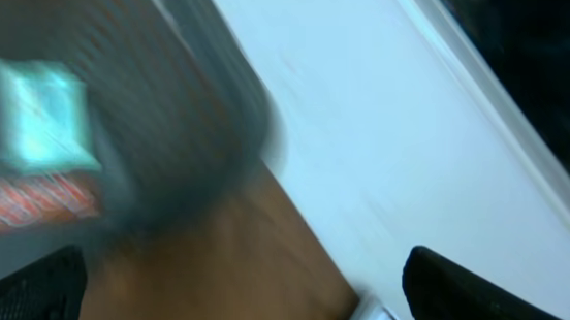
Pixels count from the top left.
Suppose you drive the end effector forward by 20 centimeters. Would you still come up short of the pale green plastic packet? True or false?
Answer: True
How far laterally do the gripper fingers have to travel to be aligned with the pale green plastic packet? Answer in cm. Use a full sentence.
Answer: The left/right displacement of the pale green plastic packet relative to the tool tip is 23.6 centimeters to the left.
